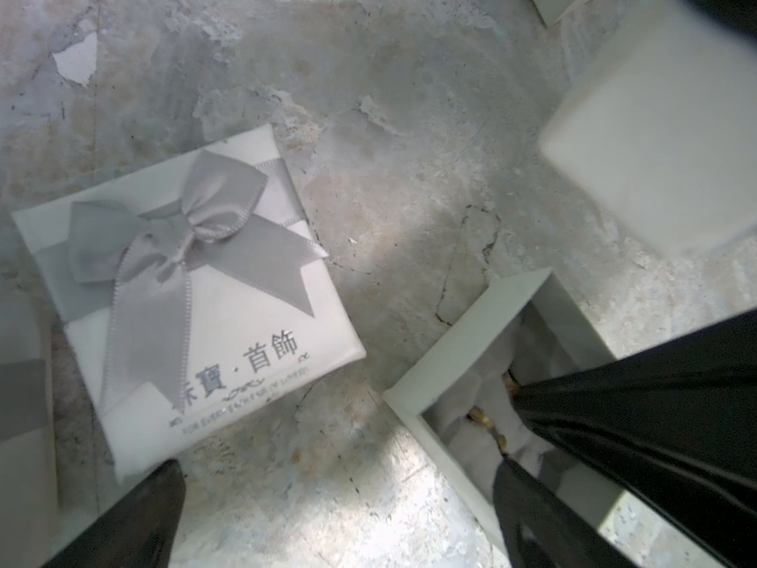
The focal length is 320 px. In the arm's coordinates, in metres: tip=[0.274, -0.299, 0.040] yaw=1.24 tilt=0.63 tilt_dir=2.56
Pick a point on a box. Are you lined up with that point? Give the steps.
Box: pixel (257, 347)
Going straight down, the gripper lands at: (324, 435)
Gap right in the image ≈ -0.024 m
Gap up in the image ≈ 0.034 m
Image right, in the arm's axes = (cos(yaw), sin(yaw)) = (cos(1.24), sin(1.24)) = (0.325, 0.946)
Image up, in the arm's axes = (-sin(yaw), cos(yaw)) = (-0.946, 0.325)
Move = gap right × image right + gap up × image up = -0.024 × (0.325, 0.946) + 0.034 × (-0.946, 0.325) = (-0.040, -0.012) m
Target = tip + move = (0.274, -0.299) + (-0.040, -0.012) = (0.234, -0.311) m
Length of the move = √((-0.040)² + (-0.012)²) = 0.042 m
Lined up (within 0.02 m)? 0.042 ≥ 0.02, so no
